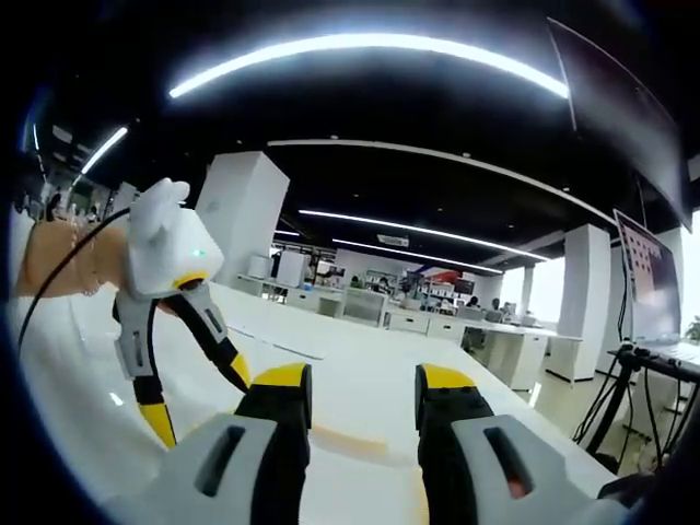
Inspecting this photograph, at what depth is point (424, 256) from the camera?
15.184ft

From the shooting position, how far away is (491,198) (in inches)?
122.74

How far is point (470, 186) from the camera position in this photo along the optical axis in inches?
118.09

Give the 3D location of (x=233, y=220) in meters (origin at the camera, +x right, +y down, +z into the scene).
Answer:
(-1.791, -0.638, 2.793)

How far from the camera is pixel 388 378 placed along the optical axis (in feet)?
1.42

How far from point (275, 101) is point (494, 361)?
4.33 metres

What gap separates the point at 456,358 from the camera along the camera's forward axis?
68.0 cm

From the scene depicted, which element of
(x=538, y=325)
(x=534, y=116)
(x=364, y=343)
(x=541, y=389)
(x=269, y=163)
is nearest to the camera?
(x=364, y=343)

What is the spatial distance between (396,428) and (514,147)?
9.279 feet

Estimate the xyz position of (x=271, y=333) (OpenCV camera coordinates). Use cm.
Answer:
(-24.8, 18.2, 57.6)

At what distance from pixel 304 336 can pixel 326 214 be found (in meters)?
4.46

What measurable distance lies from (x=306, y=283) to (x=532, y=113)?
3.18m

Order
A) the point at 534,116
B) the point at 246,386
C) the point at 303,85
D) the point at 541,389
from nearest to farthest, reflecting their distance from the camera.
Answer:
the point at 246,386
the point at 534,116
the point at 303,85
the point at 541,389

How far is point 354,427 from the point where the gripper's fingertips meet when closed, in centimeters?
18.1

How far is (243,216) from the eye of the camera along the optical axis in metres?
2.90

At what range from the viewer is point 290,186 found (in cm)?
415.1

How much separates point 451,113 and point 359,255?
334.1 centimetres

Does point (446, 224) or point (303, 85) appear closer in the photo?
point (303, 85)

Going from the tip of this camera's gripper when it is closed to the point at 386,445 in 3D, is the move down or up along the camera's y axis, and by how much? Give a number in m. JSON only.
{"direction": "down", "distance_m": 0.148}

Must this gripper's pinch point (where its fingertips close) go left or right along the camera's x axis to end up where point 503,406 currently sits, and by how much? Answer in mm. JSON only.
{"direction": "right", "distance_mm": 252}

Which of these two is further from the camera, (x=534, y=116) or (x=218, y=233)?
(x=218, y=233)

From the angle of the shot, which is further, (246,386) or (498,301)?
(498,301)

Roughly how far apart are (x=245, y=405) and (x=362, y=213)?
15.964 feet

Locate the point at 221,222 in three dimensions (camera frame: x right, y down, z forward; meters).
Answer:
(-2.028, -0.630, 2.823)

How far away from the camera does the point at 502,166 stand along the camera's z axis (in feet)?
7.60

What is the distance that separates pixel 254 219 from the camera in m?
3.16

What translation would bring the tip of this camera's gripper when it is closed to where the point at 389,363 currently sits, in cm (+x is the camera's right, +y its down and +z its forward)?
(5.7, 19.0, 41.7)
